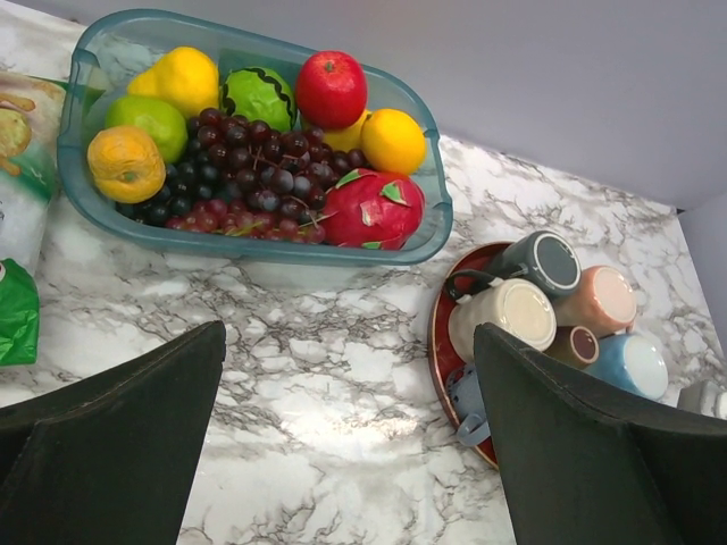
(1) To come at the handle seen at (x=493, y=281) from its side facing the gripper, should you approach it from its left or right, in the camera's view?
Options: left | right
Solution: left
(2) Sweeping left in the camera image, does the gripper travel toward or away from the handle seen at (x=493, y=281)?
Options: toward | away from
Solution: away from
